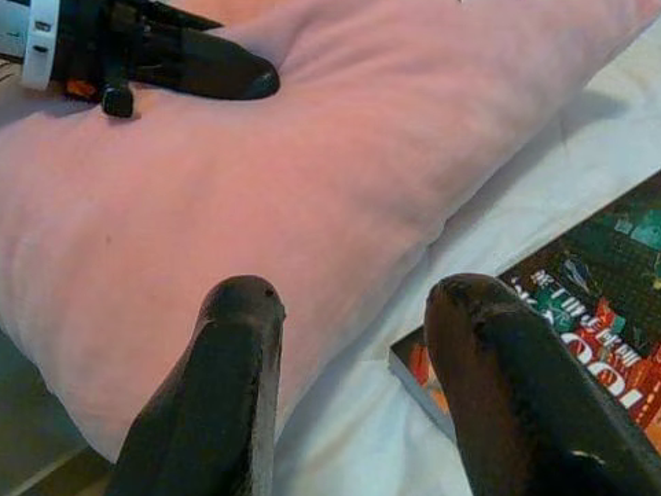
Taking depth into account, the point at [433, 334] and the point at [384, 136] are 17.1 centimeters apart.
The point at [433, 334] appears at a camera distance of 10.2 centimeters.
The camera sees the point at [375, 465] at a depth of 27.0 centimeters.
Between the point at [88, 7] and the point at [599, 39], the object deeper in the scene is the point at [599, 39].
Between the point at [219, 357] and the point at [384, 136], the one that comes first in depth is the point at [219, 357].
